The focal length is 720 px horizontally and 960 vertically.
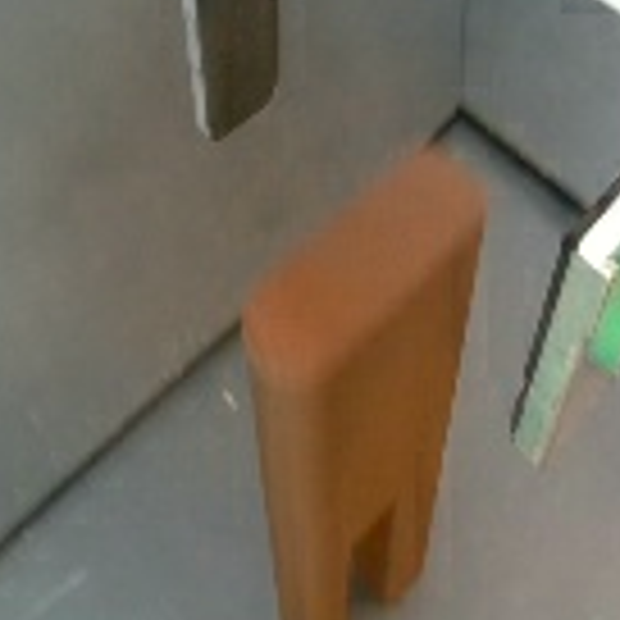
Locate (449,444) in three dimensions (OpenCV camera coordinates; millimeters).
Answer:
(61, 44, 310)

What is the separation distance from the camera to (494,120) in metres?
0.394

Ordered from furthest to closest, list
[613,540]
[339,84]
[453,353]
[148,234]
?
[339,84]
[148,234]
[613,540]
[453,353]

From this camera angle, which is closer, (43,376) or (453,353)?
(453,353)

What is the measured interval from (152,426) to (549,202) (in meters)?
0.222

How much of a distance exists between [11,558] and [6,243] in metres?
0.096

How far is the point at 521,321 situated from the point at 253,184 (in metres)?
0.137

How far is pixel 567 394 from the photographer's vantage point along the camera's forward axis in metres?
0.125

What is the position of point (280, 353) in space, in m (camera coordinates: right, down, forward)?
(-0.006, 0.007, 0.148)

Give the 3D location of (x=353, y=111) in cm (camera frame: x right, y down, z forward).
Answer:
(2.2, -7.5, 36.7)

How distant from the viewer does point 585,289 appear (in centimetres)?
11.0

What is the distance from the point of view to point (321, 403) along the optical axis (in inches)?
6.01

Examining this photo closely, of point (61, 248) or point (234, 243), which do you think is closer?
point (61, 248)

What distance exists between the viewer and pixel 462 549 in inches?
11.26

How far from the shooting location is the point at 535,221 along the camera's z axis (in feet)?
1.224

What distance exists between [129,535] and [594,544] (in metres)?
0.192

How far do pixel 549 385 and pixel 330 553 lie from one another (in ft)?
0.297

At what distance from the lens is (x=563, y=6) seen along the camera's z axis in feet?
1.235

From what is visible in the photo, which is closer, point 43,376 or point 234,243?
point 43,376

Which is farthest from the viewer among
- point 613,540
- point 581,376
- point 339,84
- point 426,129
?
point 426,129

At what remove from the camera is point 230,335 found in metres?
0.341

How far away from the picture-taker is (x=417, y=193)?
169 mm

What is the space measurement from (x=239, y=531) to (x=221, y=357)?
2.68 inches
